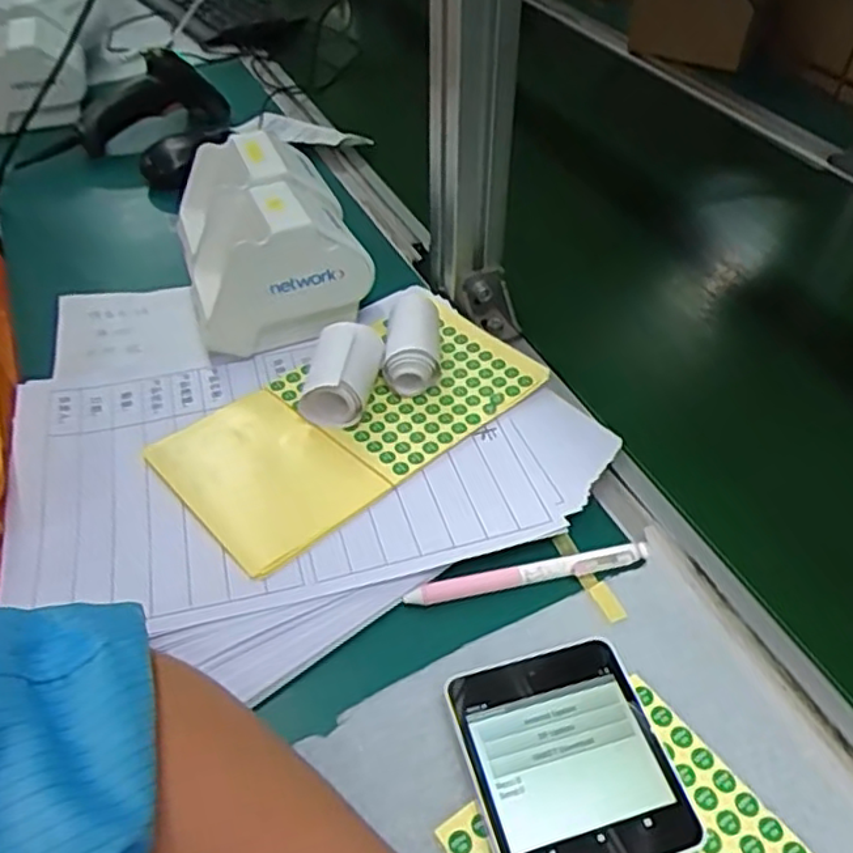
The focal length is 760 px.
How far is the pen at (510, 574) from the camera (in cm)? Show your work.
Edges: (402, 600), (647, 552)
Actual size across the view: about 13.5 cm
Apparent size = sqrt((647 - 402)^2 + (600 - 552)^2) = 250 px
Distance = focal length * actual size / apparent size = 760 * 13.5 / 250 = 41.0 cm
